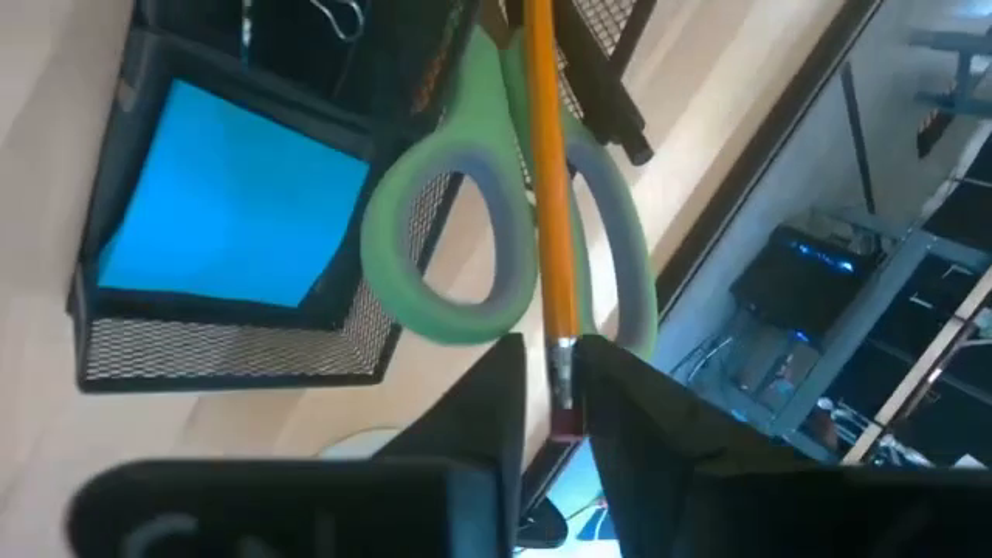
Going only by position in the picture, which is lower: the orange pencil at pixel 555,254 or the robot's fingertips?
The robot's fingertips
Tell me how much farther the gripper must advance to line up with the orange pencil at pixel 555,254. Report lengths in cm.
0.6
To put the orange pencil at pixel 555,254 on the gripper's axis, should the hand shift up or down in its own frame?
up
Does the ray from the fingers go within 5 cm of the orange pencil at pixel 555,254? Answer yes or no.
Yes
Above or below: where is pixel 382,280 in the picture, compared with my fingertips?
Above
